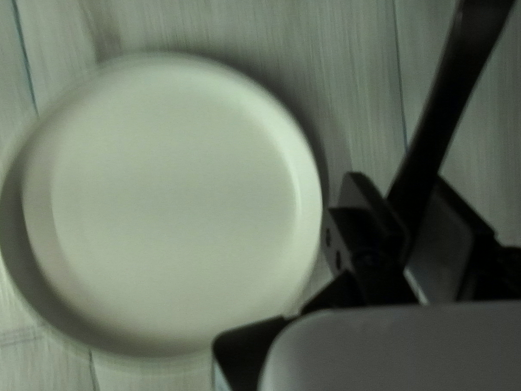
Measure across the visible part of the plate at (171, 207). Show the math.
True span ≈ 23.1 cm
Edges: (34, 257), (306, 138)
Span in the image = √((306 − 34)² + (257 − 138)²) = 297 px
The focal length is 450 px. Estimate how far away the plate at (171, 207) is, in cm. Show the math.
Depth = focal length × true span / span in the image = 450 × 23.1 / 297 = 35.0 cm
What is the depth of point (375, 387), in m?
0.07
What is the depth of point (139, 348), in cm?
36.6
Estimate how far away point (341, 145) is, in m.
0.39
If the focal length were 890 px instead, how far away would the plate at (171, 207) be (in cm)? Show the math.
Depth = focal length × true span / span in the image = 890 × 23.1 / 297 = 69.2 cm
